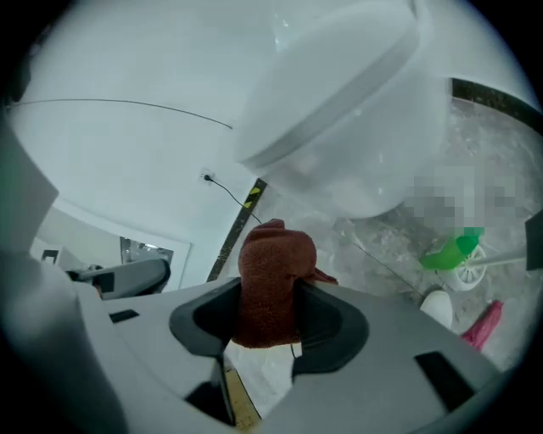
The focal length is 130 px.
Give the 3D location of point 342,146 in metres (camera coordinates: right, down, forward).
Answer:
(0.070, -0.069, 0.107)

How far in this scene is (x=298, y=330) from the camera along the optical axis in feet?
0.276

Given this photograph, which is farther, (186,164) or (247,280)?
(186,164)

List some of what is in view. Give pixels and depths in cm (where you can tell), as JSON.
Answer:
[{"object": "dark red cloth", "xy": [271, 280], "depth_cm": 9.0}, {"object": "white holder", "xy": [461, 280]}]

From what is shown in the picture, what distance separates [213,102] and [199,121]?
0.461 ft

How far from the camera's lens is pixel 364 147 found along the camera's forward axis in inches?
4.09

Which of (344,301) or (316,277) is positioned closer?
(344,301)

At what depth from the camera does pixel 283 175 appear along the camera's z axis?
17.3 cm

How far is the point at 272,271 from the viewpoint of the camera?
9.2 centimetres

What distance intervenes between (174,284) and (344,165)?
4.738ft

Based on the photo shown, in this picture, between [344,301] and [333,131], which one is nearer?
[344,301]

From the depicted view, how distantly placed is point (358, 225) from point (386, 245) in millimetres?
113

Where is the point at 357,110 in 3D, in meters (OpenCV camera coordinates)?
(0.070, -0.085, 0.074)

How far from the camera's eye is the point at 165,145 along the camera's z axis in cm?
55.6

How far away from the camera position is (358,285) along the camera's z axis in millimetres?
335

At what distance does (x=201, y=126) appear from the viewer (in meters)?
0.601

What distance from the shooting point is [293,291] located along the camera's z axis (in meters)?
0.092
